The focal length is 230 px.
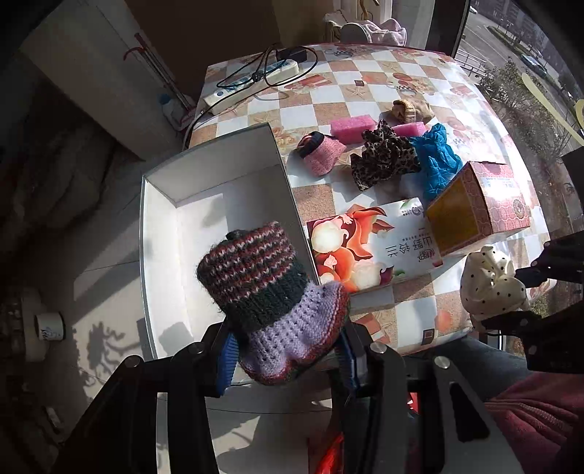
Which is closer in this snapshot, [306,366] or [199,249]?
[306,366]

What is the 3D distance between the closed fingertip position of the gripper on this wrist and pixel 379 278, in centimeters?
13.9

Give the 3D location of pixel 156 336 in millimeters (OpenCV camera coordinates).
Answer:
(-154, 104, 218)

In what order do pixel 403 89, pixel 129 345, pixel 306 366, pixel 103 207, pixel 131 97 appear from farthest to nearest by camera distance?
pixel 103 207, pixel 129 345, pixel 131 97, pixel 403 89, pixel 306 366

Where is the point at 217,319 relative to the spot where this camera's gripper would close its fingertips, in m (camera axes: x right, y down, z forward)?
(-0.098, 0.067, 0.171)

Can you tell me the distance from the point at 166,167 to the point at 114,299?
114.4cm

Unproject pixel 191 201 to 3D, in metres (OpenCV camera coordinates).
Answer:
(-0.164, -0.082, 0.357)

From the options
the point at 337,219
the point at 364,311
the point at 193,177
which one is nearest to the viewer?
the point at 337,219

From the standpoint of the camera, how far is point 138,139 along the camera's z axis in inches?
38.51

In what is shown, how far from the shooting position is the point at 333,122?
304 millimetres

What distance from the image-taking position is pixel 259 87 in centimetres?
39.2

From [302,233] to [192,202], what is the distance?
0.233 metres

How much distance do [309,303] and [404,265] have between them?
0.178m

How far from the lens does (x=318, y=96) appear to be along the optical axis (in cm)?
37.5

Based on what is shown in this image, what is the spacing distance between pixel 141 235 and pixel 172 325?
126 mm

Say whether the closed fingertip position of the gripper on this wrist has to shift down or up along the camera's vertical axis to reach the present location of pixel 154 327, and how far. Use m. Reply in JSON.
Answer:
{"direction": "down", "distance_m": 0.059}

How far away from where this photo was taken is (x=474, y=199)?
160mm

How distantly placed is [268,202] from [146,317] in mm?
233

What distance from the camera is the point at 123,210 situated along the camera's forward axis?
109.7 cm

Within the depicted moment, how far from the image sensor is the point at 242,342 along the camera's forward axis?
0.304 ft

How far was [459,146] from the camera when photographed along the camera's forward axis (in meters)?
0.309

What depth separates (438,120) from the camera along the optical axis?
328 millimetres

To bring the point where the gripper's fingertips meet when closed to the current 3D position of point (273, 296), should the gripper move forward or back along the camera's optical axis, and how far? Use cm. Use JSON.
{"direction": "back", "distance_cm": 4.4}

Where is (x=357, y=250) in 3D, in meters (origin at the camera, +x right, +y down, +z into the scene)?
(0.077, 0.002, 0.235)

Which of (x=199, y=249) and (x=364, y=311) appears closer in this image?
(x=364, y=311)

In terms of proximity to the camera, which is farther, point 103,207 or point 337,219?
point 103,207

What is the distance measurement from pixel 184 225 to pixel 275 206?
6.19 inches
